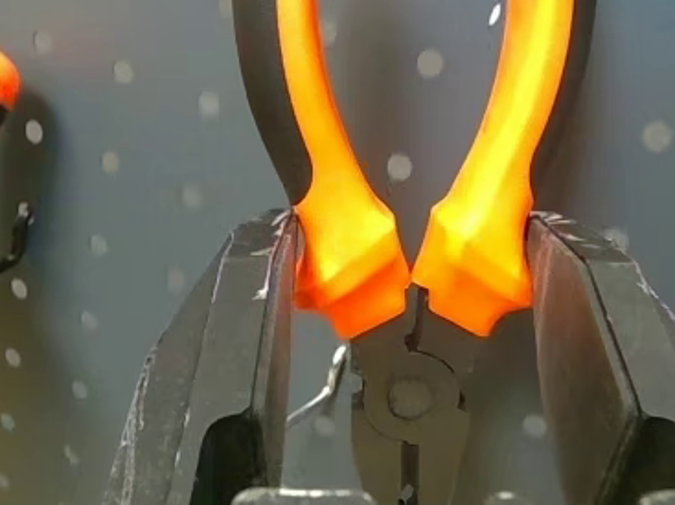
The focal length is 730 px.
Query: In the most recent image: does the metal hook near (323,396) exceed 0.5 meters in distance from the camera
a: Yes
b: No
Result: b
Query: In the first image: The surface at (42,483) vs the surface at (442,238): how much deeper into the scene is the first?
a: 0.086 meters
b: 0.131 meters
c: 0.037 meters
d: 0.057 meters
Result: b
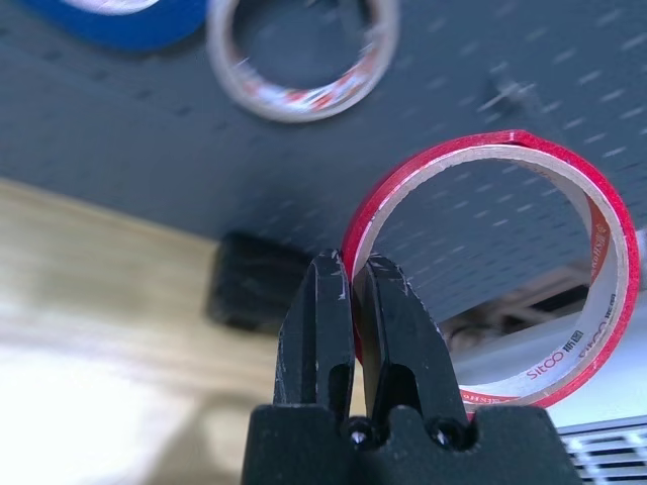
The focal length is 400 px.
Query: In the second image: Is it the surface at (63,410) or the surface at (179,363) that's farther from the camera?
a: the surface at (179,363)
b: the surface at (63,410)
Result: a
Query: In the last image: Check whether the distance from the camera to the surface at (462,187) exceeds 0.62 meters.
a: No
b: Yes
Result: a
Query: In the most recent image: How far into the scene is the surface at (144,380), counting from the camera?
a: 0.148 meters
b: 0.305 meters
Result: b
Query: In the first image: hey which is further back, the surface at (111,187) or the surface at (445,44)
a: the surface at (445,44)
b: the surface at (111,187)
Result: b
